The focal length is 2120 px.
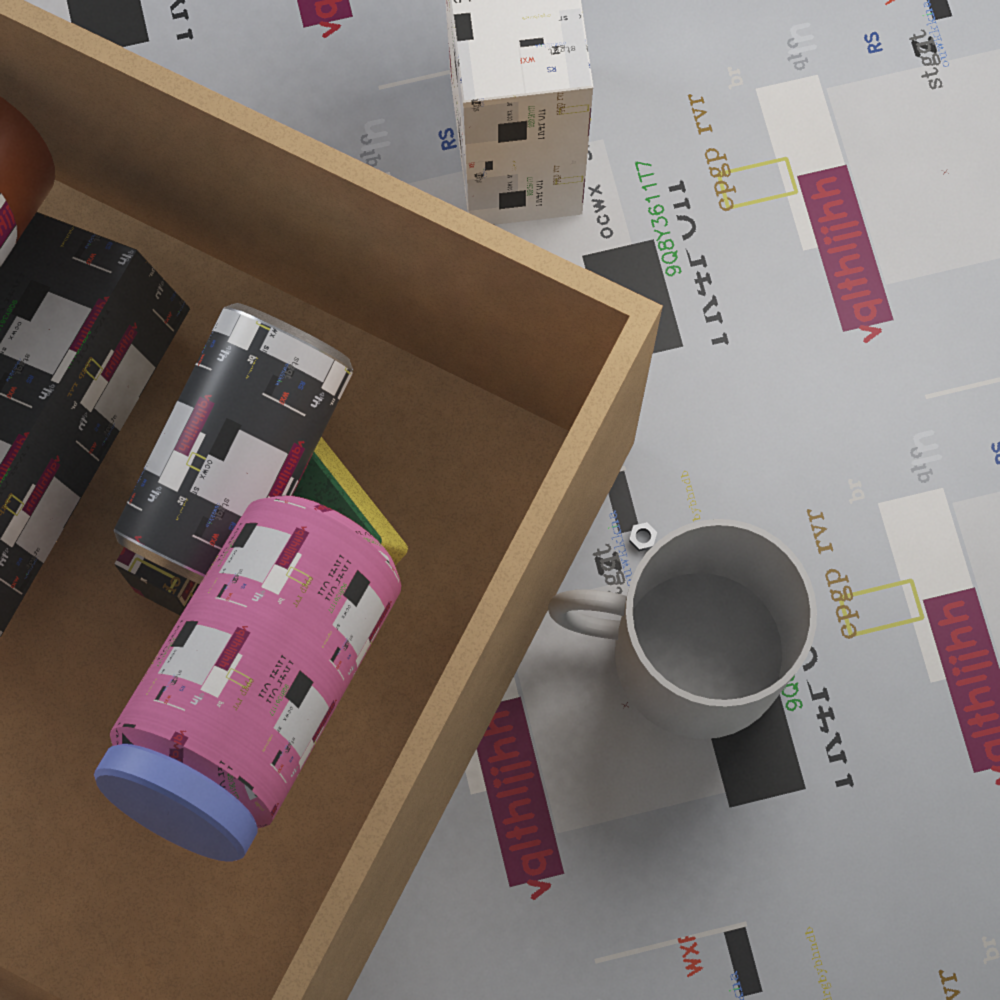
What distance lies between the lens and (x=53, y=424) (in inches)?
40.59

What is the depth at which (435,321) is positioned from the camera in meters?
1.065

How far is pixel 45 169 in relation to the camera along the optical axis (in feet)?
3.366

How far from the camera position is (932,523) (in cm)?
112.1

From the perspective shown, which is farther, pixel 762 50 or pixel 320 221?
pixel 762 50

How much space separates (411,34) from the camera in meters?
1.191

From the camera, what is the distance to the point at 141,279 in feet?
3.449

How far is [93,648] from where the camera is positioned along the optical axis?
110.4 centimetres

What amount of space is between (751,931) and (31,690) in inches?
15.31

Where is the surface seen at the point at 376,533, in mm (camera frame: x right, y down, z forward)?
(-56, 15, 968)

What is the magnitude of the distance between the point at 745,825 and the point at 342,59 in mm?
476

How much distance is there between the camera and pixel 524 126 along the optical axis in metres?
1.041

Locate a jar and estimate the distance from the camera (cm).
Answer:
[249, 677], 86.8 cm

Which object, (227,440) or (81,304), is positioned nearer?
(227,440)

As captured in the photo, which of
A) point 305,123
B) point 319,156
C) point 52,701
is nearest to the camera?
point 319,156

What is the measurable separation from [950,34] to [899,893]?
0.477 meters

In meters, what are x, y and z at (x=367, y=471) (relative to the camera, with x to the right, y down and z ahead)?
(-0.070, -0.015, 1.126)

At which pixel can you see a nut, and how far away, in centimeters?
(642,528), 111.5 centimeters

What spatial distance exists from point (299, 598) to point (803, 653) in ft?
0.823
